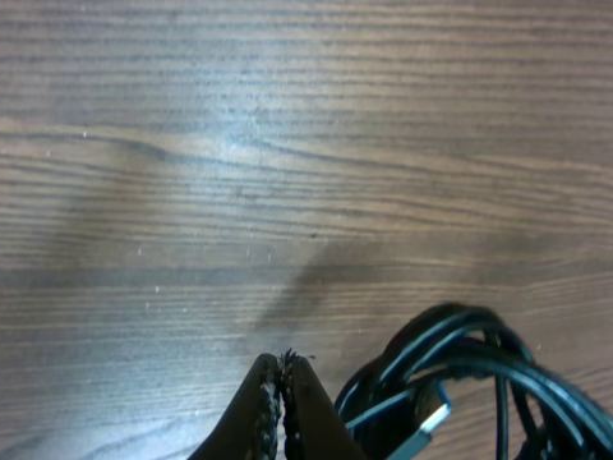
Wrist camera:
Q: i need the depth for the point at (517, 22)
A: 27.4cm
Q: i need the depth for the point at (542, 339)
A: 32.6cm
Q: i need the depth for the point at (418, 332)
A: 15.0cm
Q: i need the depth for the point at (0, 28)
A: 18.3cm
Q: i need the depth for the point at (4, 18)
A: 18.3cm
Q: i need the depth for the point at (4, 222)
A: 19.5cm
